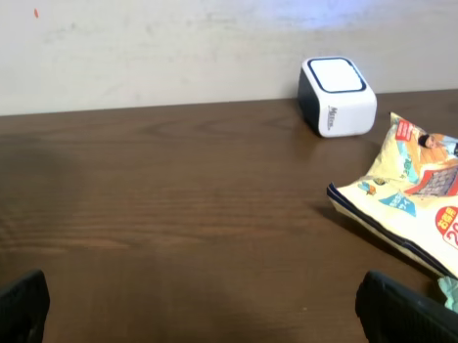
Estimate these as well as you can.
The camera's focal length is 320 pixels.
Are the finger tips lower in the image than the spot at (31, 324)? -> No
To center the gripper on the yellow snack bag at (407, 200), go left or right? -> Right
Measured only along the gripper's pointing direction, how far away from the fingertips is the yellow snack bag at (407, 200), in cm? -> 19.7 cm
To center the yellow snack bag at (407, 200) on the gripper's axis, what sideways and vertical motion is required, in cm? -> 20.4 cm right and 8.5 cm down
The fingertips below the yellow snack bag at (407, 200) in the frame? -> Yes
